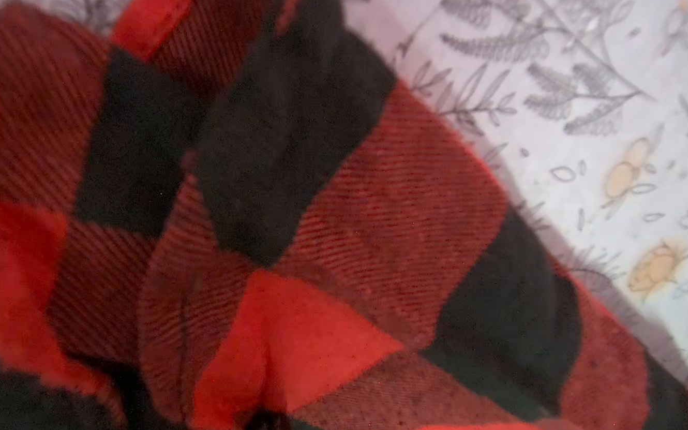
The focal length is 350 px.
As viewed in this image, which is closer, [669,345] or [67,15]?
[67,15]

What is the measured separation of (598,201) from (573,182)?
0.043 feet

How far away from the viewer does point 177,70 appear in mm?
57

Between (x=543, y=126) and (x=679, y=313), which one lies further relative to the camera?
(x=679, y=313)

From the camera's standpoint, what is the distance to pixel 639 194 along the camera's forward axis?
124mm

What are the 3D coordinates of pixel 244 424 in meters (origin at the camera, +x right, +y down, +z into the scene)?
(-0.024, 0.047, 0.077)

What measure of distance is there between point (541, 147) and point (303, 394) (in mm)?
83

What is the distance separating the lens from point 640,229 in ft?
0.43

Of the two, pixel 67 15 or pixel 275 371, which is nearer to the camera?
pixel 67 15

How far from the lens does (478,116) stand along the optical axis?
89 mm

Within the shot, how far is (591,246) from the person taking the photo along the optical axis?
0.12 meters

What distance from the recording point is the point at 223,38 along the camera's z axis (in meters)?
0.06

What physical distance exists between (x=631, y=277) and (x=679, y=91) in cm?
5.6

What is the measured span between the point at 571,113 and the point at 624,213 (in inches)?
1.67

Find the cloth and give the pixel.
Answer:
(273, 177)

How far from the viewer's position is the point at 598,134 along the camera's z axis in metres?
0.11

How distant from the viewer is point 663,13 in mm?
102

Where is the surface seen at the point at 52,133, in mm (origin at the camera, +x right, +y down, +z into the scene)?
(-44, -12, 45)
